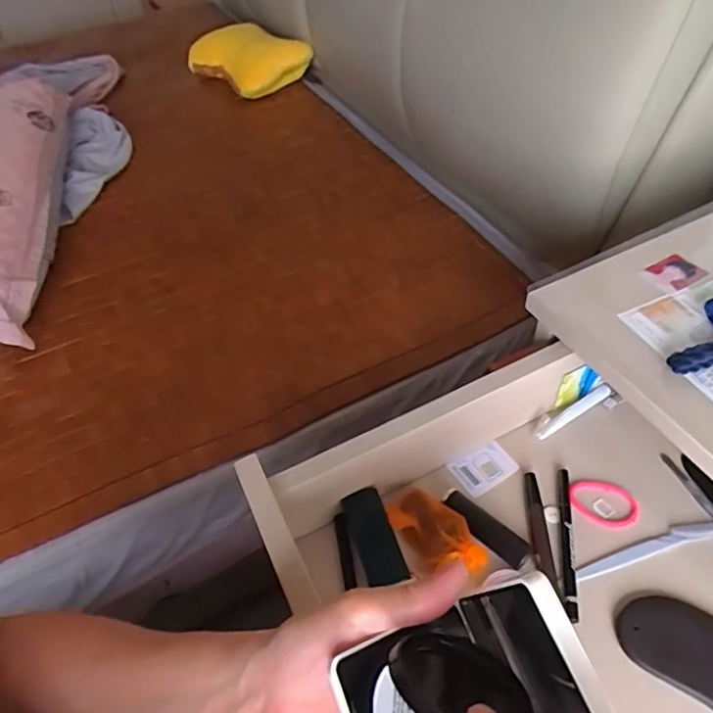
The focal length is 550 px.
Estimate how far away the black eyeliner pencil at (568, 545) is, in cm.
44.1
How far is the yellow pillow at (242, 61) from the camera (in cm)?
134.1
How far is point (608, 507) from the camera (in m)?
0.46
